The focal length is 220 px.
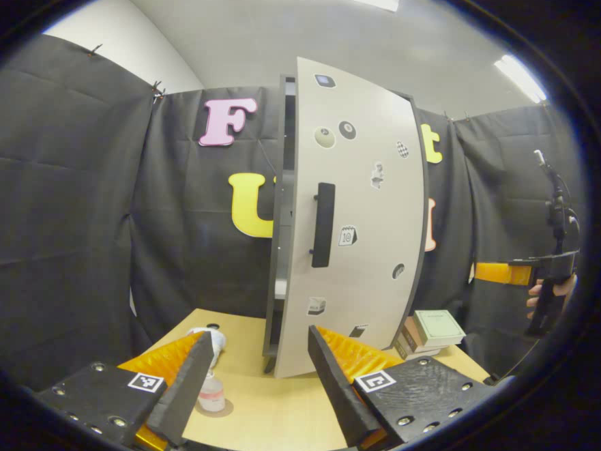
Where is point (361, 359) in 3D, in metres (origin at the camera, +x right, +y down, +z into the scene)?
(0.041, 0.089, 0.103)

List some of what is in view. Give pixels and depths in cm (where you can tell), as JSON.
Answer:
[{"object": "coaster", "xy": [228, 407]}, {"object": "wooden table", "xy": [268, 417]}, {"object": "cabinet", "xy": [375, 215]}, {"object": "dark vertical handle", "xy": [323, 224], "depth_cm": 36.7}]

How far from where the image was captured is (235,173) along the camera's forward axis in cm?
94.8

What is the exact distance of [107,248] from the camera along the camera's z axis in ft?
2.185

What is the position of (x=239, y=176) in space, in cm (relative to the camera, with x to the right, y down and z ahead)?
(-27.6, -25.7, 94.2)

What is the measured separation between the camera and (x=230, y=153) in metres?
0.949

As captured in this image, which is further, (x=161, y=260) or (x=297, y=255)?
(x=161, y=260)

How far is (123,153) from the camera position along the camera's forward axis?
73.1cm

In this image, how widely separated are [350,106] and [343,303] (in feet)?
1.498

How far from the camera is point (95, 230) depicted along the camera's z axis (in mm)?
604

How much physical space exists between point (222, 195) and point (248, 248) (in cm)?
30.1

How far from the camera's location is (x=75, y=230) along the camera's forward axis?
0.496m

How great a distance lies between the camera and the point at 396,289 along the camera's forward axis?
1.548 feet

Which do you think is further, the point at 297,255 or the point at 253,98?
the point at 253,98

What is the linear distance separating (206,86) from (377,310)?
3078 mm

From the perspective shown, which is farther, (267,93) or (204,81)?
(204,81)

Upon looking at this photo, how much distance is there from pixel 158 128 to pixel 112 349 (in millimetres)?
1326

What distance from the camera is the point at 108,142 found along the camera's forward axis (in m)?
0.624
